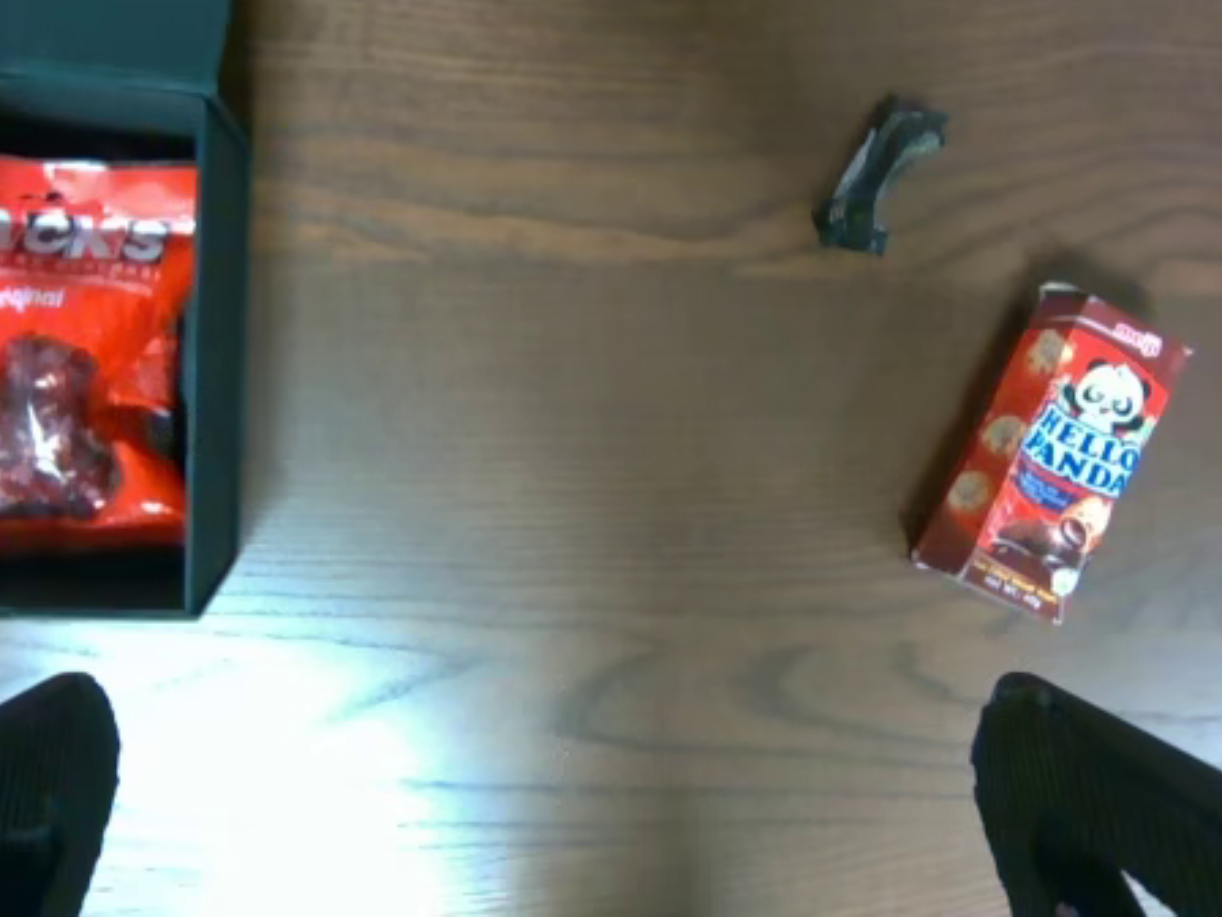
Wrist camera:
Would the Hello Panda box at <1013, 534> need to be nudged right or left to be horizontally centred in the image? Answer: Left.
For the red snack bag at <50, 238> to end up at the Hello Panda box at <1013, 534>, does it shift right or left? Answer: Right.
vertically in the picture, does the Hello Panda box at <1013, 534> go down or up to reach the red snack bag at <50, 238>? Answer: Up.
